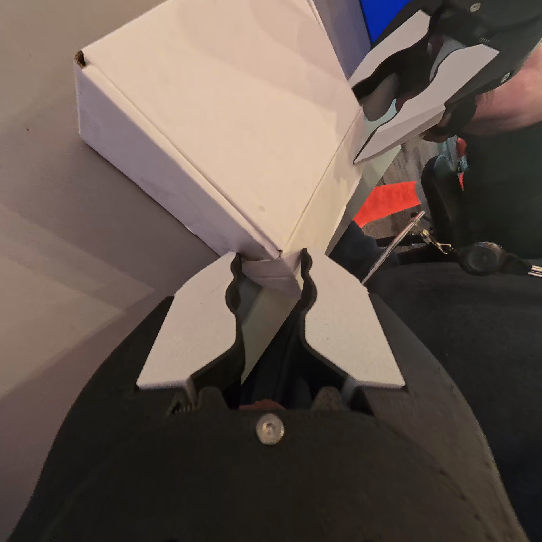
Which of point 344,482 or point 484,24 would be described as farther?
point 484,24

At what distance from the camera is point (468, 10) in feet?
0.52

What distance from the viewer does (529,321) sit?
0.576 ft

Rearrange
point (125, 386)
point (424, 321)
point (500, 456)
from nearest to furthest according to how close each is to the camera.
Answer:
point (125, 386)
point (500, 456)
point (424, 321)

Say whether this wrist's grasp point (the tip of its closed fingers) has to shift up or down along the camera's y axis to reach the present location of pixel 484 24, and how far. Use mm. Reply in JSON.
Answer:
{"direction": "up", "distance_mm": 155}

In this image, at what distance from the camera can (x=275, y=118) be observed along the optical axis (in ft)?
0.40

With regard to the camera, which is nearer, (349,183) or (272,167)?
(272,167)

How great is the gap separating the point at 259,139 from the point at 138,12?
0.359ft

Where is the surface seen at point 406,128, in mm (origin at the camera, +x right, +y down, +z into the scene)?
(102, -107, 171)

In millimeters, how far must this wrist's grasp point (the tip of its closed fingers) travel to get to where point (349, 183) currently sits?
100

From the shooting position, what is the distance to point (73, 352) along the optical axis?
112 millimetres

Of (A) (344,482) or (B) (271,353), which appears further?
(B) (271,353)

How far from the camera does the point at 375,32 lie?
11.62 inches

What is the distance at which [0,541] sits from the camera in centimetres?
9.7

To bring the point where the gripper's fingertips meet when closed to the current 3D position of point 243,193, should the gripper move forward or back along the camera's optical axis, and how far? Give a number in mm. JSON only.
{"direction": "back", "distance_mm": 34}

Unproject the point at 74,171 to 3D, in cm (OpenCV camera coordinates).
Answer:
(-9.8, -5.0, 11.3)

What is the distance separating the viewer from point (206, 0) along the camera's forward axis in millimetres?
100

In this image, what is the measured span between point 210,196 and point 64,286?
0.278 ft

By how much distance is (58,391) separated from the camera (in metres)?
0.11

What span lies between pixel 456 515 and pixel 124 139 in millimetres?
146

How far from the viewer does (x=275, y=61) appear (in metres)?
0.12

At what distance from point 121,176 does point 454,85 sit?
0.23 meters

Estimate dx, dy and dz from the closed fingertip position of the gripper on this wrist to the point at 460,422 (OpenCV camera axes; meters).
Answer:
(0.044, 0.046, -0.089)

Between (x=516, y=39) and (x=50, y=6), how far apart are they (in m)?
0.27

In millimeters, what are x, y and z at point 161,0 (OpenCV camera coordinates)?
(-67, -166, 139)

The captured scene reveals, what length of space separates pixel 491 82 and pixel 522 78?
0.06 metres

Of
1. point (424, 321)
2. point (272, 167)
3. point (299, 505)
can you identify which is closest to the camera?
point (299, 505)
